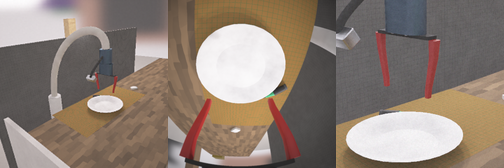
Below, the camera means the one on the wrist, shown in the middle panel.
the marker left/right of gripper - right
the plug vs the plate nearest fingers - the plate
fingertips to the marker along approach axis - 9.2 centimetres
